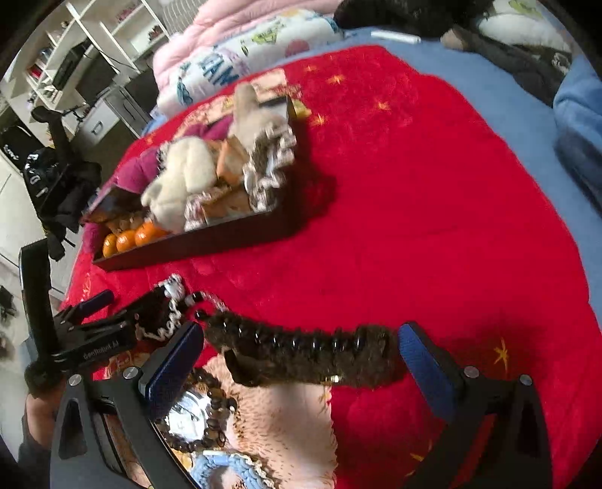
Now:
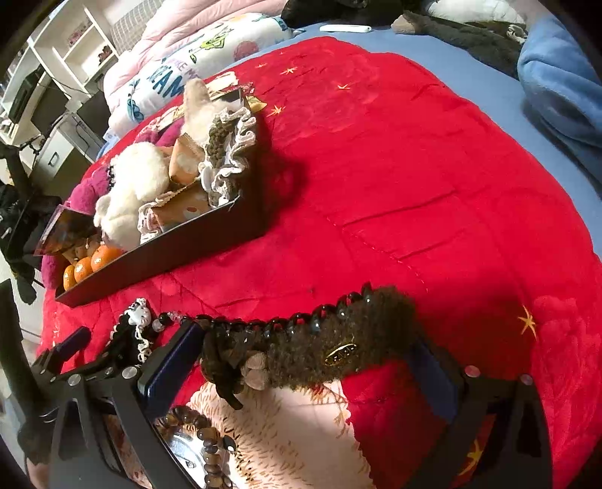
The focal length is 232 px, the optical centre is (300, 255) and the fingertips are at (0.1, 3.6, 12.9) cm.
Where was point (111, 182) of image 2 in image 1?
[160, 166]
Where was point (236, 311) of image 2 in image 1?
[260, 298]
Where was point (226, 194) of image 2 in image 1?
[265, 201]
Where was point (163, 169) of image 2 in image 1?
[211, 168]
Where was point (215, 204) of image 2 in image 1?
[254, 205]
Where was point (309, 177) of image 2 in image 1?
[339, 192]
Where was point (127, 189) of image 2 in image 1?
[178, 180]
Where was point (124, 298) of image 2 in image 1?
[161, 271]
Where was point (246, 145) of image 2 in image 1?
[285, 163]
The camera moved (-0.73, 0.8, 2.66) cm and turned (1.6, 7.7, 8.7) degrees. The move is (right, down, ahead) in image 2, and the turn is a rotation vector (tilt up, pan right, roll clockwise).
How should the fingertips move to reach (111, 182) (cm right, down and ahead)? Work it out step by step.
Match in image 1: (160, 166)
Lens distortion: too large to triangulate
Depth: about 19.8 cm
Right of the camera: about -22.6 cm
Down from the camera: about -8.7 cm
From the fingertips = (right, down, depth) - fingertips = (-22.6, -8.7, 19.8) - (0.1, 3.6, 12.9) = (-22.7, -12.3, 6.9) cm
Would the fingertips close on that exact spot? no
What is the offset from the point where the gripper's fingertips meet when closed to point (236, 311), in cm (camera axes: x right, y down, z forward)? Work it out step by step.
Match in image 1: (260, 298)
Lens distortion: small
Corrected for the turn = (260, 298) rotated by (-1.6, -7.7, -8.7) degrees = (235, 314)
Disparity in y = 314 - 311 = 3 px, too small to triangulate
Depth: about 13.2 cm
Right of the camera: about -3.8 cm
Down from the camera: about 3.4 cm
From the fingertips = (right, down, depth) - fingertips = (-3.8, 3.4, 13.2) - (0.1, 3.6, 12.9) = (-3.9, -0.2, 0.3) cm
Would the fingertips close on that exact spot? maybe
